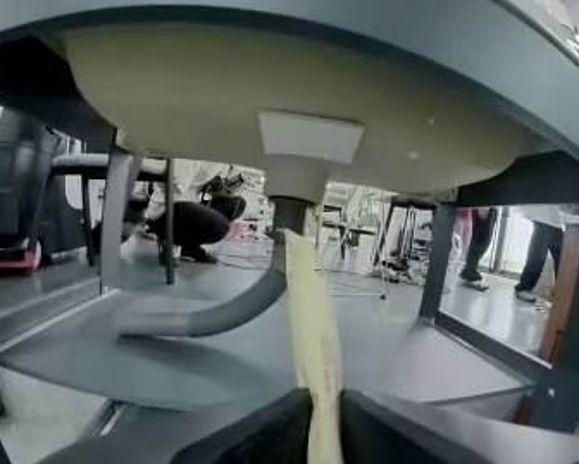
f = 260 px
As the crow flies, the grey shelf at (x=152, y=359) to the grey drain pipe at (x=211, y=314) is 7.8 centimetres.
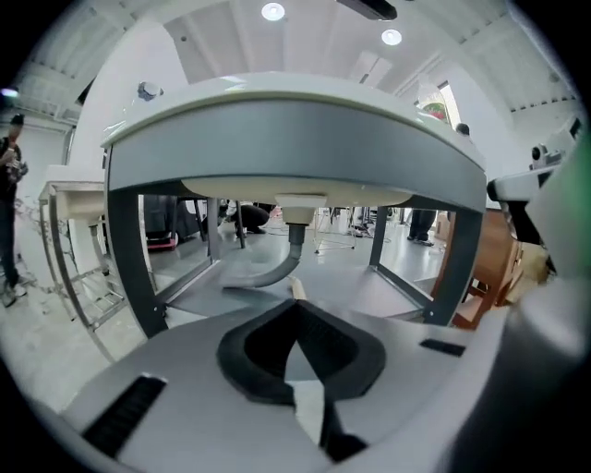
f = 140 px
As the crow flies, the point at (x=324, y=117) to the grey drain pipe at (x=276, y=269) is 30.2 centimetres.
